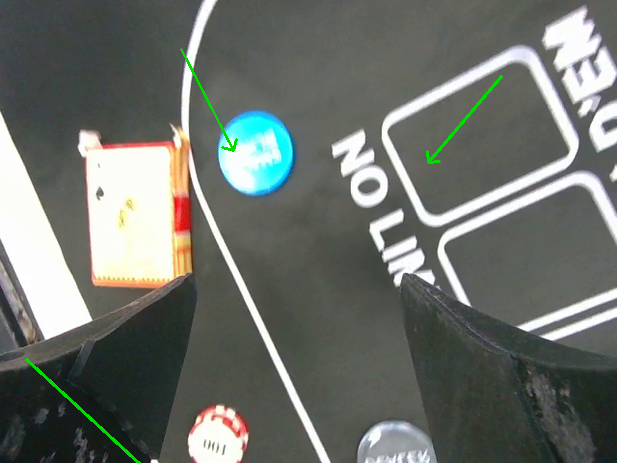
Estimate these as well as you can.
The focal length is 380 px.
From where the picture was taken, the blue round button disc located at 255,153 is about 242 millimeters away.
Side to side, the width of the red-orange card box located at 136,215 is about 69 millimeters.
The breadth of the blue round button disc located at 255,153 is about 51 millimeters.
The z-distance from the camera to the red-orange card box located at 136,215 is 244 millimeters.
